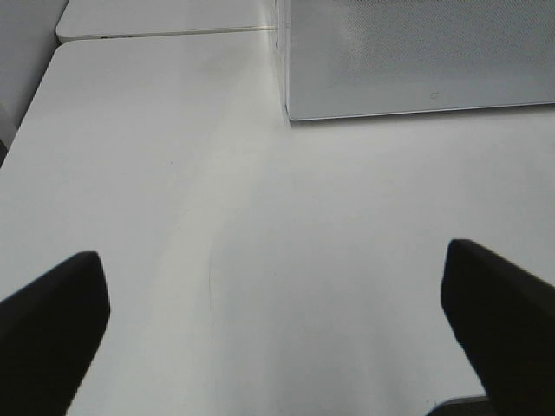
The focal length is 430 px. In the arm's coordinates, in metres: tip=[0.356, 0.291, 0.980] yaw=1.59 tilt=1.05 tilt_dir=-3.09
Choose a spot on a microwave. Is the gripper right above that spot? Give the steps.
Microwave: pixel (355, 58)
Where the gripper would land: below the picture
Gap right in the picture ≈ 0.081 m
Gap up in the picture ≈ 0.351 m
Picture right, in the arm's axes = (cos(yaw), sin(yaw)) = (cos(1.59), sin(1.59)) = (-0.019, 1.000)
Picture up, in the arm's axes = (-sin(yaw), cos(yaw)) = (-1.000, -0.019)
Move = gap right · picture right + gap up · picture up = 0.081 · (-0.019, 1.000) + 0.351 · (-1.000, -0.019) = (-0.353, 0.074) m
Goal = tip + move = (0.356, 0.291) + (-0.353, 0.074) = (0.003, 0.365) m
Distance to move = √((-0.353)² + 0.074²) = 0.361 m
Lined up (within 0.02 m)? 0.361 ≥ 0.02, so no
